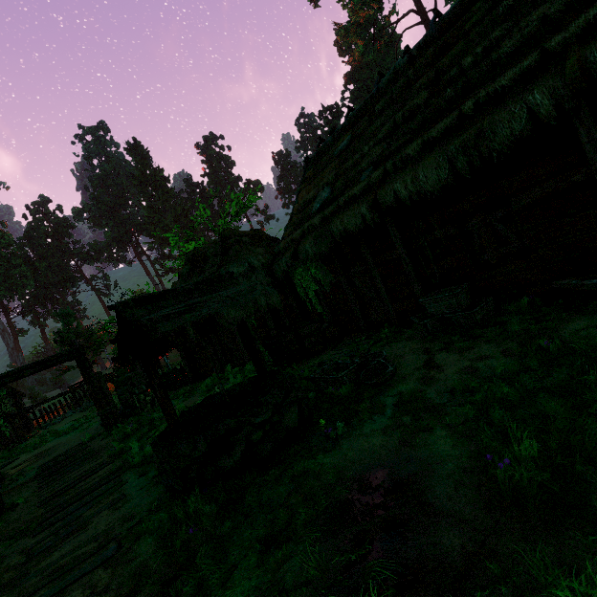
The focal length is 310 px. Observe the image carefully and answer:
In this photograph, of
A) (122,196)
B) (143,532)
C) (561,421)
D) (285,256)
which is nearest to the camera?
(561,421)

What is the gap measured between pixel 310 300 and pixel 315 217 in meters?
3.34

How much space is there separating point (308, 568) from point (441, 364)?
395 centimetres

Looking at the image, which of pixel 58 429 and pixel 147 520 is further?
pixel 58 429

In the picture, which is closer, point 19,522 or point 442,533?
point 442,533

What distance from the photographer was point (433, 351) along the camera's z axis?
5.97 m

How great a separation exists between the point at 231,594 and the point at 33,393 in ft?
148

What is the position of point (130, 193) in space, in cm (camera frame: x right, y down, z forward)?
(-3314, -2090, 6106)

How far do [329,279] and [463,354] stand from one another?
6.12 m

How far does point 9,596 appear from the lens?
13.2 ft

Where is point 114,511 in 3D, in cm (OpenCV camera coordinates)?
(-305, 353, 515)

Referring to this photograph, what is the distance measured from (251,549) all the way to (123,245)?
60.3 meters

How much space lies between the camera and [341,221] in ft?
29.7

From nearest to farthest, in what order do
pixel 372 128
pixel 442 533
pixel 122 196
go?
pixel 442 533
pixel 372 128
pixel 122 196

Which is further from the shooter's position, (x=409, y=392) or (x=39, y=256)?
(x=39, y=256)

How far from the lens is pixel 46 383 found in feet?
177

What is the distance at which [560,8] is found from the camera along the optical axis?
5.14 meters

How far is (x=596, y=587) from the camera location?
1.47 metres

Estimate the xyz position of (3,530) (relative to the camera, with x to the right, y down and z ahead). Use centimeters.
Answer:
(-597, 470, 631)

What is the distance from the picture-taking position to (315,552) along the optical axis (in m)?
2.47

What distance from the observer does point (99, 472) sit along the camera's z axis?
7.62 m

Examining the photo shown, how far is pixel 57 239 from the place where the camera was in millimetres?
52330

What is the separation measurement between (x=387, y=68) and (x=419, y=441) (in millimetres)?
56644
